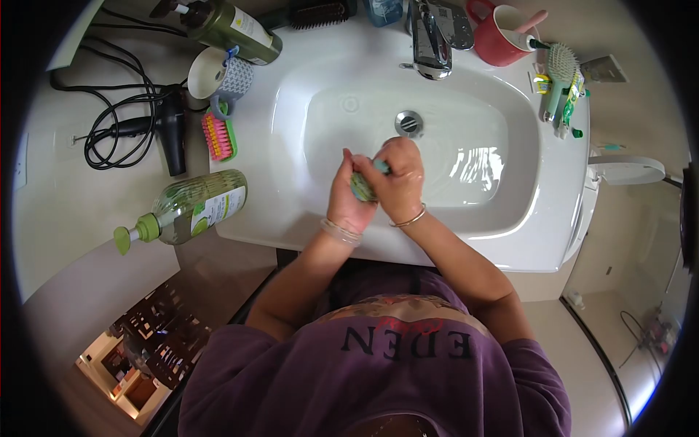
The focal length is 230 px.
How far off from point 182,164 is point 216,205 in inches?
8.36

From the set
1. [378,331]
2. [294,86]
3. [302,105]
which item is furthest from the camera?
[302,105]

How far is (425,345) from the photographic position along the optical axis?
0.609ft

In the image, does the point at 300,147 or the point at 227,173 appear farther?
the point at 300,147

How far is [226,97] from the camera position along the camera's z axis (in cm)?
31.8

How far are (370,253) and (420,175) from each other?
0.175 metres

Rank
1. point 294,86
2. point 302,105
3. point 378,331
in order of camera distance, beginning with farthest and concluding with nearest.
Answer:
point 302,105, point 294,86, point 378,331

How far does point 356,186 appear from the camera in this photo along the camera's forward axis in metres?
0.329

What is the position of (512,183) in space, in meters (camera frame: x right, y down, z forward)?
(0.312, -0.070, 0.363)

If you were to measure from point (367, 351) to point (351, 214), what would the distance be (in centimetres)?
19.3

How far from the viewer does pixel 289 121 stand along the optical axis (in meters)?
0.387

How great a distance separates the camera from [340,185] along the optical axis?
32.4 centimetres

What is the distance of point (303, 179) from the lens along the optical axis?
0.452 m

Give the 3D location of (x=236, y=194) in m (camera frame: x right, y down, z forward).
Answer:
(-0.209, -0.042, 0.354)

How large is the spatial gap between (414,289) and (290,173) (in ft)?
1.023

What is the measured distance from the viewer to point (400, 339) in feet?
0.676

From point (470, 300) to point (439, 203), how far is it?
0.777 feet

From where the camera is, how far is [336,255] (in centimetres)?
32.3

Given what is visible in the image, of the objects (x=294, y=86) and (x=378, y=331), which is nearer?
(x=378, y=331)

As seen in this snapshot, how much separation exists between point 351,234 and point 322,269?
6.7 cm

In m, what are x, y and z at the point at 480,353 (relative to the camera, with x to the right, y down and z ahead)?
(0.118, 0.128, 0.159)

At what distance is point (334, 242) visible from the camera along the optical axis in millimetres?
319
